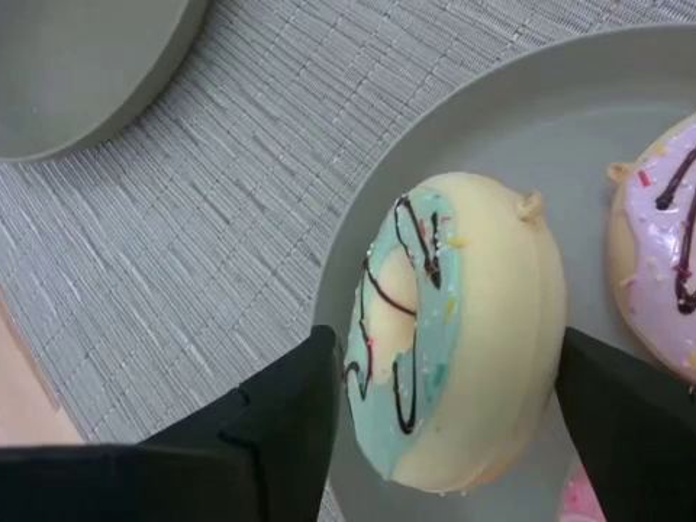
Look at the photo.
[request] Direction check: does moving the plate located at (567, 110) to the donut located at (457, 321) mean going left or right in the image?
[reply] Left.
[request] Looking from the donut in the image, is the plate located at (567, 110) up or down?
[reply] Up.
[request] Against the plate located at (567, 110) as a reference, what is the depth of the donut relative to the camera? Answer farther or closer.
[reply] Closer.
